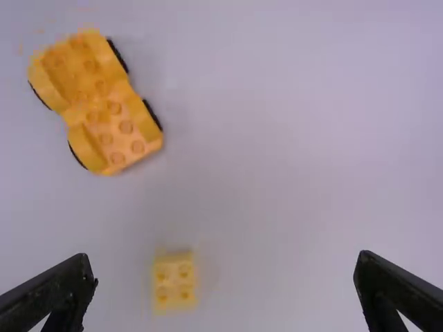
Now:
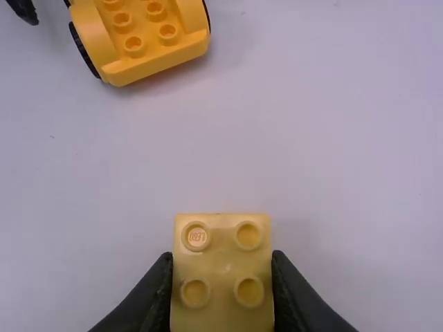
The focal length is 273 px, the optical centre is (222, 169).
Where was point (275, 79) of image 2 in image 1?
[208, 152]
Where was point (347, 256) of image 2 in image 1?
[243, 254]
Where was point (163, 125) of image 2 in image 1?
[139, 190]
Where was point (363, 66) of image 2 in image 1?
[264, 137]
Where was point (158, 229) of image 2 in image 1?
[146, 252]
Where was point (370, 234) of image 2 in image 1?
[255, 243]
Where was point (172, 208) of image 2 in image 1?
[152, 240]
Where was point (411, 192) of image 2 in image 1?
[278, 219]
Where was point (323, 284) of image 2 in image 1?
[230, 268]
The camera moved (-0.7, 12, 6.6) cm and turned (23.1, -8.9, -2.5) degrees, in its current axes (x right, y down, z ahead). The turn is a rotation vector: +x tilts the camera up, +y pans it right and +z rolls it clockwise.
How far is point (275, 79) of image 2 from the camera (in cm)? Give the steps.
In image 1: (208, 152)
Lens distortion: small
Corrected for the turn = (208, 152) rotated by (-23.1, 8.9, 2.5) degrees = (250, 267)
Parallax in y = 267 - 79 = 188 px
Pixels from centre = 267 - 169 = 98 px
Depth = (focal length * move down - pixels from centre * move ahead) / parallax = (273 * 12 - 98 * 6.6) / 188 = (3276 - 646.8) / 188 = 2629.2 / 188 = 14.0 cm
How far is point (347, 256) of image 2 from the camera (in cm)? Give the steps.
In image 1: (243, 254)
Lens distortion: small
Corrected for the turn = (243, 254) rotated by (-23.1, 8.9, 2.5) degrees = (291, 409)
Parallax in y = 409 - 256 = 153 px
Pixels from centre = 409 - 169 = 240 px
Depth = (focal length * move down - pixels from centre * move ahead) / parallax = (273 * 12 - 240 * 6.6) / 153 = (3276 - 1584) / 153 = 1692 / 153 = 11.1 cm
